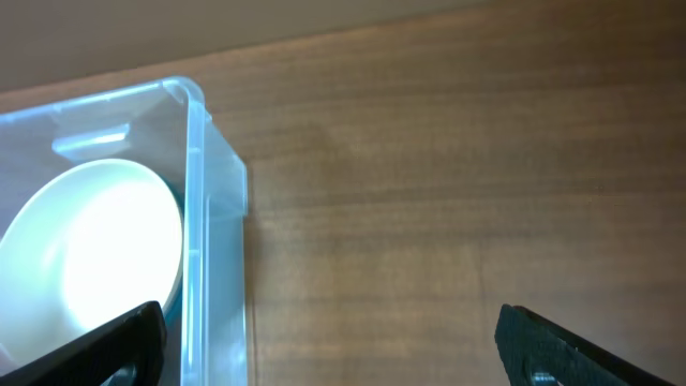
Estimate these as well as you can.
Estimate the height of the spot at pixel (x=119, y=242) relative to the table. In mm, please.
29 mm
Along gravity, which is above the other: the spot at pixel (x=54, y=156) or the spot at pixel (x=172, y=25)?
the spot at pixel (x=54, y=156)
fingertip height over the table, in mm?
257 mm
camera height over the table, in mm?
357 mm
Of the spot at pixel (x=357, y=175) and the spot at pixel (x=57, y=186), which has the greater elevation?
the spot at pixel (x=57, y=186)
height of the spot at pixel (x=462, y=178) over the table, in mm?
0 mm
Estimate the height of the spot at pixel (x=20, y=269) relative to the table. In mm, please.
65 mm
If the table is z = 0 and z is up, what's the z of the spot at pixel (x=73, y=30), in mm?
70 mm
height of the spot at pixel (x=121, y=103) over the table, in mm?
129 mm
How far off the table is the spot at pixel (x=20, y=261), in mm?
66 mm
